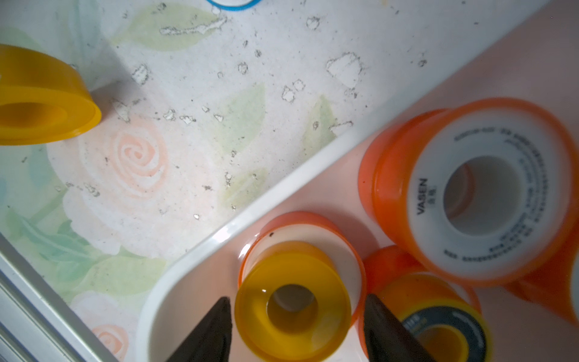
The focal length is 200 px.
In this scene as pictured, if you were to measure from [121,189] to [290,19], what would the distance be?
0.149 meters

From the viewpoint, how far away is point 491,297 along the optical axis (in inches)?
5.56

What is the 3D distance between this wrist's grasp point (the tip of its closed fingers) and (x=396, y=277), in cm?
5.9

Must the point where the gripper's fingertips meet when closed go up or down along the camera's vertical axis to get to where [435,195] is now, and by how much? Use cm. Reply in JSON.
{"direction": "up", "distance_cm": 4.8}

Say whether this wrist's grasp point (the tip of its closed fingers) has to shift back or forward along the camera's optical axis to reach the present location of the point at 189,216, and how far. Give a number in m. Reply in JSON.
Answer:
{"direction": "forward", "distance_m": 0.044}

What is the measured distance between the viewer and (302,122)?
5.10 inches

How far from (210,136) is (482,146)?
0.448 ft

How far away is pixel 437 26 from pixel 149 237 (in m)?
0.223

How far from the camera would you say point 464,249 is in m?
0.083

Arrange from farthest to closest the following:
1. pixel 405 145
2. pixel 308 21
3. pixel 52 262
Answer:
1. pixel 52 262
2. pixel 308 21
3. pixel 405 145

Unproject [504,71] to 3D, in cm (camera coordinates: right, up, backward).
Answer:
(12.9, 6.6, -12.3)

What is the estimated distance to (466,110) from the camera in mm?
75

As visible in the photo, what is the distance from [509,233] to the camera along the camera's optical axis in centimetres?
8.1

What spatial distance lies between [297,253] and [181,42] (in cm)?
13.5

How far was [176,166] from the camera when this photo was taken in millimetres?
134

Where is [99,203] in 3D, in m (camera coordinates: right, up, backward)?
(-0.132, -0.010, -0.139)

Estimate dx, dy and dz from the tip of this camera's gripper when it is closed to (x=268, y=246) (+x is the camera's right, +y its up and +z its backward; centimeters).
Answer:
(-1.4, 2.1, -1.6)

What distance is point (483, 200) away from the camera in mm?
90

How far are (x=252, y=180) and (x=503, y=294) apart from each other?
0.188 metres

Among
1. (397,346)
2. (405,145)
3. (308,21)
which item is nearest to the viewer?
(397,346)

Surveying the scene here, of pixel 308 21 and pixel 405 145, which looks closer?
pixel 405 145

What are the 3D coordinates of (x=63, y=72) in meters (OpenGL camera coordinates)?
(-0.113, 0.053, -0.100)

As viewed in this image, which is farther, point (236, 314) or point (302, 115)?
point (302, 115)

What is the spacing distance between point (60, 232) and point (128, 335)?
84 mm

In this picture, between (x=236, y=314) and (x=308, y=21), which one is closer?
(x=236, y=314)

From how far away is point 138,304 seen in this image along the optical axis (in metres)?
0.148

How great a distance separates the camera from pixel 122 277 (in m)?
0.146
